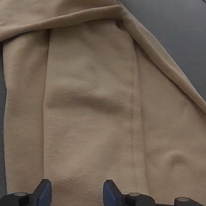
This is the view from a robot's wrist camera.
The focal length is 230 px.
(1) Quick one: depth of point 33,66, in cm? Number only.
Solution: 22.5
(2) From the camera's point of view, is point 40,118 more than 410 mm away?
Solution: No.
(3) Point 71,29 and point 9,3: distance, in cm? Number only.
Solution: 10.6
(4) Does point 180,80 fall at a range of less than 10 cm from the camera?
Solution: No.
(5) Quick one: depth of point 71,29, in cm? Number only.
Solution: 27.2
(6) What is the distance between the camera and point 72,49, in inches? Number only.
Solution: 10.1
